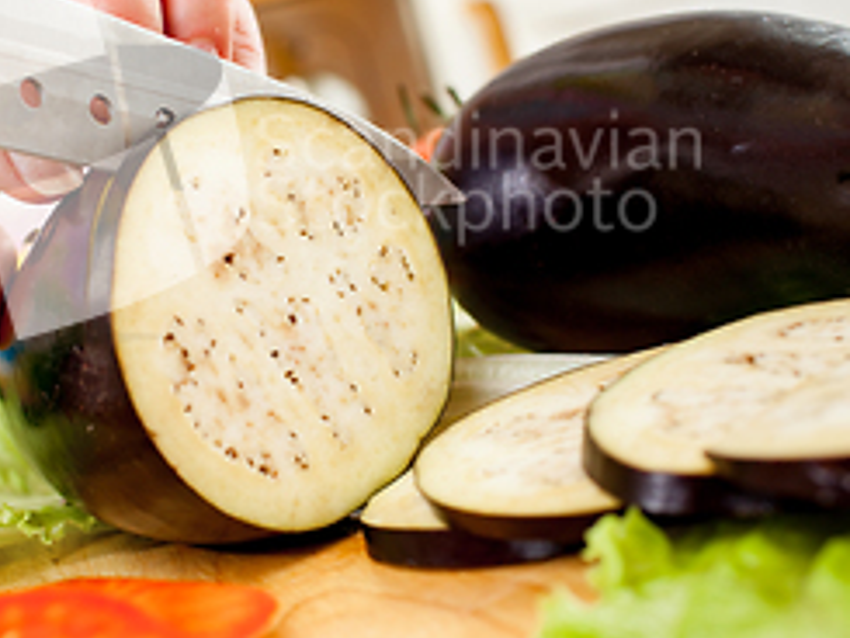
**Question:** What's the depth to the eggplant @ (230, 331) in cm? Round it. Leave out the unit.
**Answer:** 48

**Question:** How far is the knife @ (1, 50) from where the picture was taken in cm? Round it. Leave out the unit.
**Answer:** 46

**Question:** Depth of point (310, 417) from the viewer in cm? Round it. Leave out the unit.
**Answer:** 48

